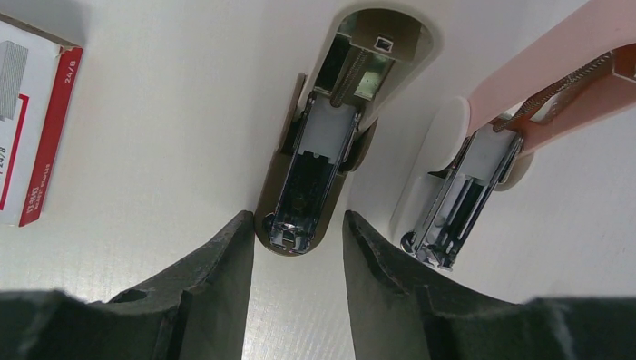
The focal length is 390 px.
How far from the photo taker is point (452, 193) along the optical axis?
0.442 feet

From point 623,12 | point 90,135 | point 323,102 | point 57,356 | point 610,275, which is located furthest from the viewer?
point 610,275

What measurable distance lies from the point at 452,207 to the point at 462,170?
14 millimetres

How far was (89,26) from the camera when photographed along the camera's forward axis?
128mm

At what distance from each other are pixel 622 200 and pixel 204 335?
16.5 centimetres

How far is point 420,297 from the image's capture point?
7.1 cm

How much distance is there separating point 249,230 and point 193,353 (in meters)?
0.063

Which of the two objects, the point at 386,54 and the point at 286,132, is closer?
the point at 386,54

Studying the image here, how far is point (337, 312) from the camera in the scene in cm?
16.5

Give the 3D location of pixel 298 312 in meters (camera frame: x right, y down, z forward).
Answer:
(-0.009, 0.055, 0.164)

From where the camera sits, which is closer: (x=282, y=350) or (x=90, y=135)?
(x=90, y=135)

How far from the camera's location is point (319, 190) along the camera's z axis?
133 mm

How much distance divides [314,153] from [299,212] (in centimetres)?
2.4

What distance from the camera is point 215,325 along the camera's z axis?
76 millimetres

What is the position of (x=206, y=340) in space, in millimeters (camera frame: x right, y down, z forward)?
(-20, 28, 68)

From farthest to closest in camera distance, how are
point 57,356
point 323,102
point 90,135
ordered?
point 90,135 > point 323,102 > point 57,356

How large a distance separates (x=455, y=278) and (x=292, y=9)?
122mm

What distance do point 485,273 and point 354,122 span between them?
0.090 meters

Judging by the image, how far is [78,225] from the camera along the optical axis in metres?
0.148

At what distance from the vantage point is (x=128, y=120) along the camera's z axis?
0.138 metres

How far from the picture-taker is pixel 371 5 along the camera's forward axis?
0.256 ft

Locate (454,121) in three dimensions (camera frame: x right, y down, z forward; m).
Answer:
(0.043, -0.018, 0.124)

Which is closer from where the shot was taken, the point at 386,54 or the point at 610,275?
the point at 386,54
